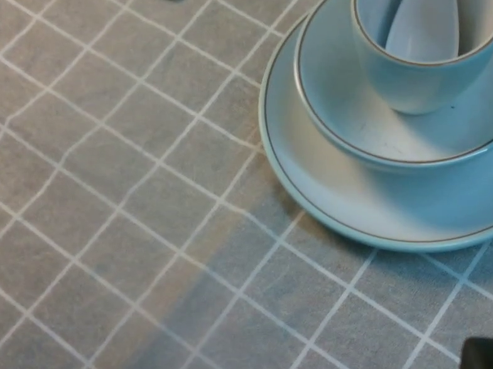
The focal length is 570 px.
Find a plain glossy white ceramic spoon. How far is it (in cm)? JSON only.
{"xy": [423, 34], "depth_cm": 30.0}
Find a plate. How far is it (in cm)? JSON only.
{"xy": [429, 211], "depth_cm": 32.0}
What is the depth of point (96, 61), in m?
0.39
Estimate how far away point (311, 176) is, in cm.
33.1
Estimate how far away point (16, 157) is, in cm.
36.4
